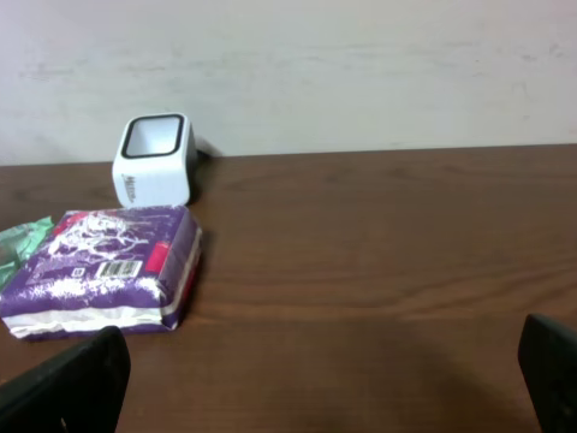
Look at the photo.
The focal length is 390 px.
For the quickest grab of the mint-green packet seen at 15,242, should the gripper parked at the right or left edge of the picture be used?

Left.

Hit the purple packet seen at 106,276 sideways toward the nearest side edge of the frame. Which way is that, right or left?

Left.

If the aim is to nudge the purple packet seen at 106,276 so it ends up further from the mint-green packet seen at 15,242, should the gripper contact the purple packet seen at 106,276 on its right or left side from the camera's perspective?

Left.

